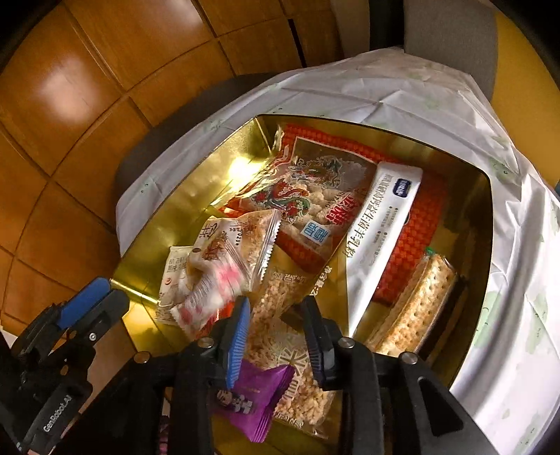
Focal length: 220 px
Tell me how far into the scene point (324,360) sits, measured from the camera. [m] 0.069 m
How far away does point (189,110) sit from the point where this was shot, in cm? 52.6 cm
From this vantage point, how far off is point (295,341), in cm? 12.2 cm
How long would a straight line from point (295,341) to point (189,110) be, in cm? 67.7 cm
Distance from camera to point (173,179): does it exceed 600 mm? No
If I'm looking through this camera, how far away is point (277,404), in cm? 9.5 cm
